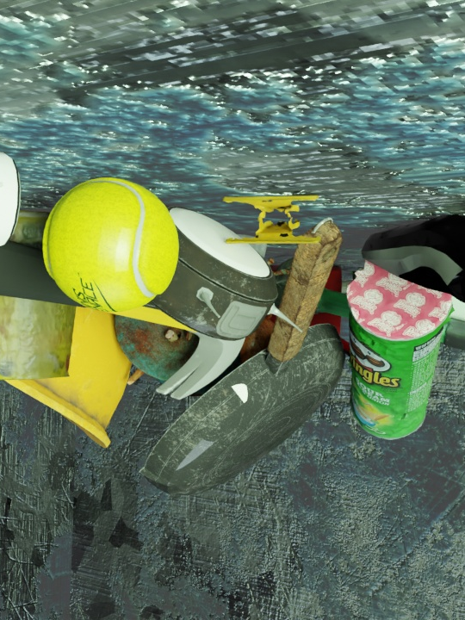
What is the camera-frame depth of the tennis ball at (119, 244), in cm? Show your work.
Edge pixels: (42, 244), (179, 245)
Physical size across the line of sight: about 6.8 cm
Size in the image = sqrt((179 - 42)^2 + (245 - 244)^2) = 137 px
Focal length: about 790 px
Depth = focal length * physical size / size in the image = 790 * 6.8 / 137 = 39.2 cm
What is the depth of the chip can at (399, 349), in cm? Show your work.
Edge pixels: (407, 280), (368, 433)
Physical size across the line of sight: about 12.8 cm
Size in the image = sqrt((407 - 368)^2 + (433 - 280)^2) = 158 px
Depth = focal length * physical size / size in the image = 790 * 12.8 / 158 = 64.0 cm
